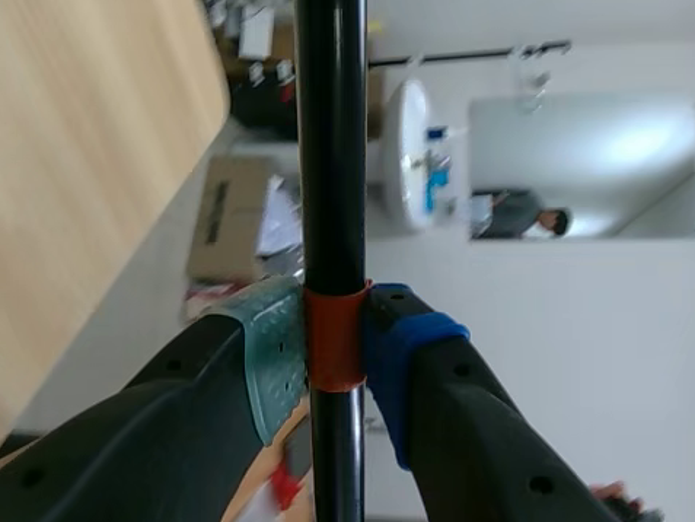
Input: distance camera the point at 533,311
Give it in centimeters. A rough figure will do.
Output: It's roughly 225 cm from the lens.
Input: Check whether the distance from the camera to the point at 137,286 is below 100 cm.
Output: No.
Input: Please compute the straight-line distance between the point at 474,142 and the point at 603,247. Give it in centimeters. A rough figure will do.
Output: About 68 cm, straight-line.
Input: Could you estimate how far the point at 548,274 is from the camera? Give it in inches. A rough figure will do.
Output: Around 89 in.
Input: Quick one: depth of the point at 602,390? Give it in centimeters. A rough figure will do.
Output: I'd estimate 215 cm.
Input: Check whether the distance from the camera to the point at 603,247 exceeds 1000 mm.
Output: Yes.
